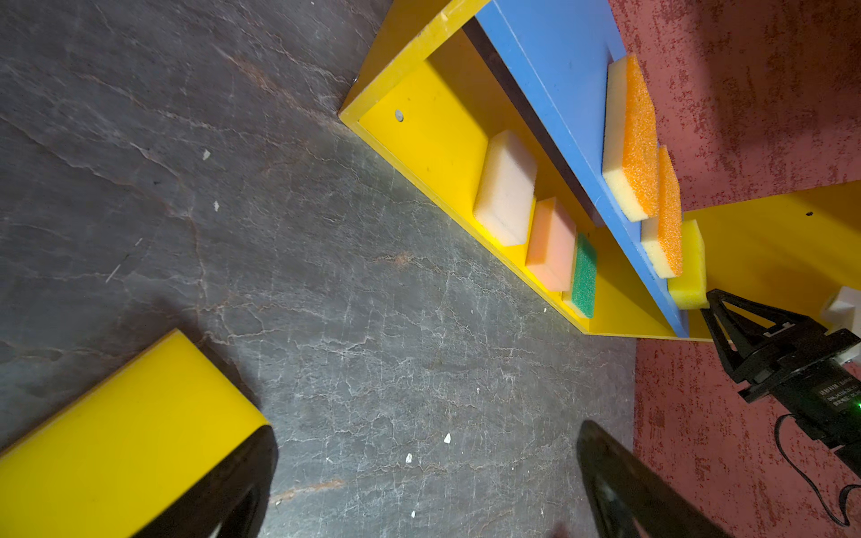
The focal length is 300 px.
During a left-to-right gripper sweep in the camera's view, is the green sponge at (578,297) reached after or before the gripper's present spot? Return JSON.
Answer: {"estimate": "after"}
When laying out callouts, which side of the green sponge at (578,297), right or left, is nearer the gripper? Return JSON.
Answer: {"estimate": "left"}
